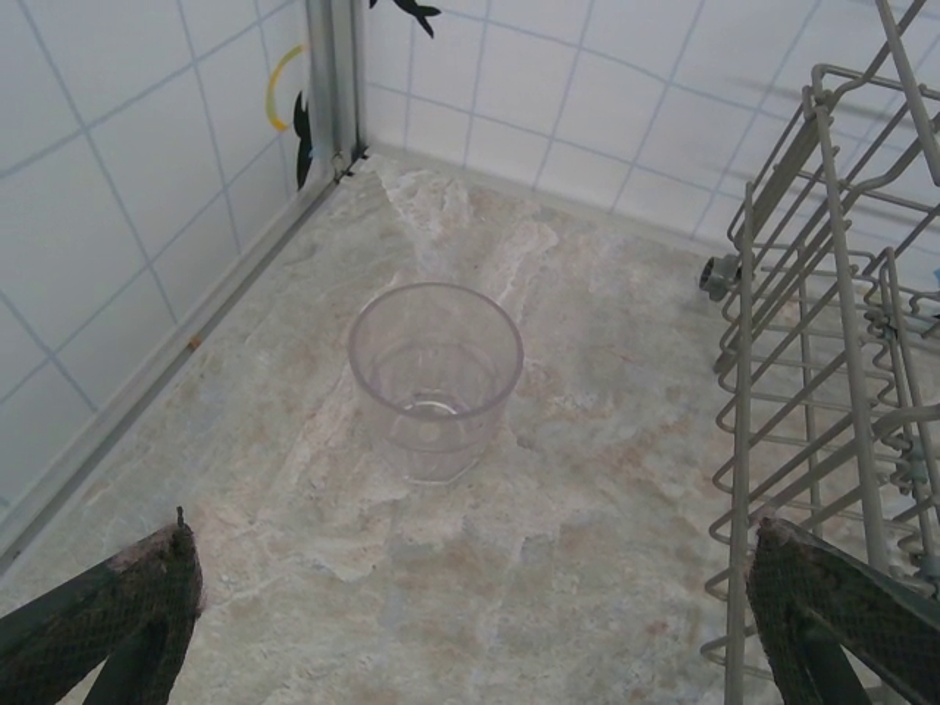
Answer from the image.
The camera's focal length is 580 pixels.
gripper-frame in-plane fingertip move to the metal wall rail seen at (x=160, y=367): Left by 22.6cm / down by 12.6cm
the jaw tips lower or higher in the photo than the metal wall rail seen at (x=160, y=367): Lower
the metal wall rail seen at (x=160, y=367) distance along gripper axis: 29.4cm
